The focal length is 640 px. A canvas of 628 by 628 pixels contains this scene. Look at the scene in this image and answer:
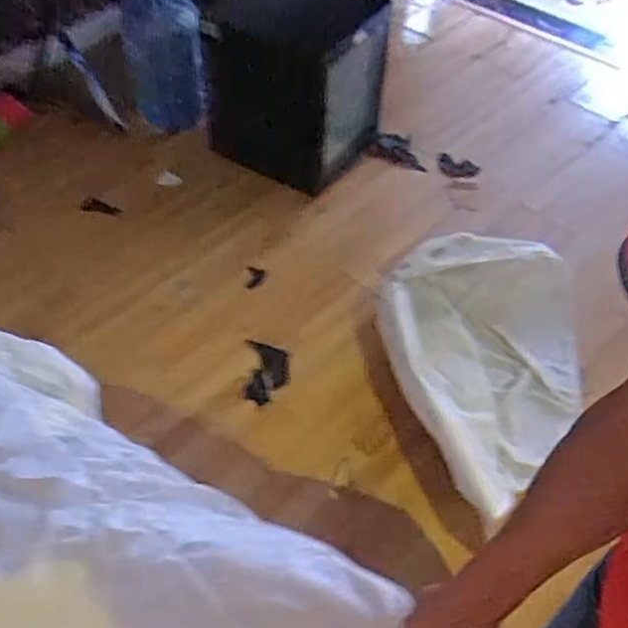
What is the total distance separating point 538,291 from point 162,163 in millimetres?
1194

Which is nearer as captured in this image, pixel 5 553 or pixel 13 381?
pixel 5 553

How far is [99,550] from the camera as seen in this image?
739 mm

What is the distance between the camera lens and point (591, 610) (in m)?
0.559

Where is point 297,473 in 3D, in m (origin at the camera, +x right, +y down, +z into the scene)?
(-0.039, 0.370, 1.445)

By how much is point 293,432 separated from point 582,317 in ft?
2.702

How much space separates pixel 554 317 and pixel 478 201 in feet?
1.622

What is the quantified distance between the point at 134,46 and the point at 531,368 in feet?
4.732

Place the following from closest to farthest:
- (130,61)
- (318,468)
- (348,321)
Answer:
(318,468), (348,321), (130,61)

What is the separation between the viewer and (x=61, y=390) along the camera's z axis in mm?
1035

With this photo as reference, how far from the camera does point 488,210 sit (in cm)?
202.8

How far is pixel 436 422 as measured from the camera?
151.2 centimetres

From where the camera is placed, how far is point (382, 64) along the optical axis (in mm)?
2279

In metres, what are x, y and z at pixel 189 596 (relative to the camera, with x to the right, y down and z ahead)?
(-0.140, 0.319, 0.685)

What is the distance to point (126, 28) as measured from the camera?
6.123ft

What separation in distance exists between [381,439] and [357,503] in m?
0.191

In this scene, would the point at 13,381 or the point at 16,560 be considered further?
the point at 13,381

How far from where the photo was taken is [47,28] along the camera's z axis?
204.3 centimetres

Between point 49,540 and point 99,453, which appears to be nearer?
point 49,540

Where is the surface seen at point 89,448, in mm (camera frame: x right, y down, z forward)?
(-336, 202, 919)

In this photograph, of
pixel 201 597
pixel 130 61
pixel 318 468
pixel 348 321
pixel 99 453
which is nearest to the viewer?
pixel 201 597

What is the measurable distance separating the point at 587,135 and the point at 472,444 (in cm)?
129.6

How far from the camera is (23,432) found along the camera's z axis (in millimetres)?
893
